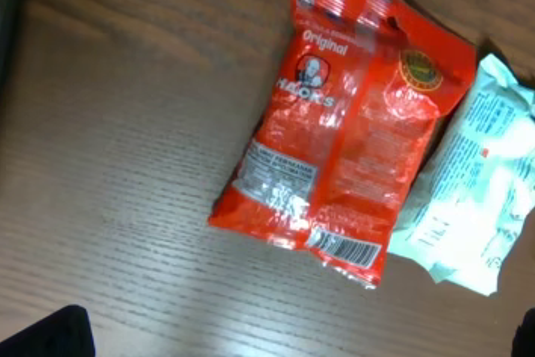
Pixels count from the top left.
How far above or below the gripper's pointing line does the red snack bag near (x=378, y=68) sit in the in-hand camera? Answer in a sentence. Seen from the wrist camera, the red snack bag sits off the gripper axis vertically, at 2 millimetres up.
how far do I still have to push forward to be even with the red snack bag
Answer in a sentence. In the gripper's forward direction, the gap from the tips to the red snack bag measures 182 millimetres.
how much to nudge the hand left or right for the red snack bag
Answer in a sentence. Taken left-right from the claw, the red snack bag is located 42 millimetres right.
